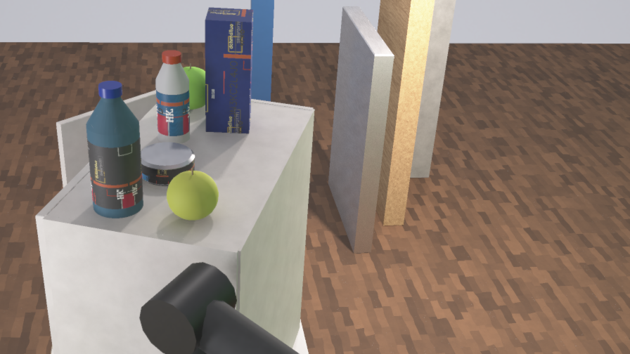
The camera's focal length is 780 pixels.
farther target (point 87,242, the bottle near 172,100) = the bottle near 172,100
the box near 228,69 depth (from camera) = 128.8cm
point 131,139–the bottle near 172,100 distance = 22.4cm
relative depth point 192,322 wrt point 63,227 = -15.9cm
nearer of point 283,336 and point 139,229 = point 139,229
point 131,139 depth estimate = 104.5cm
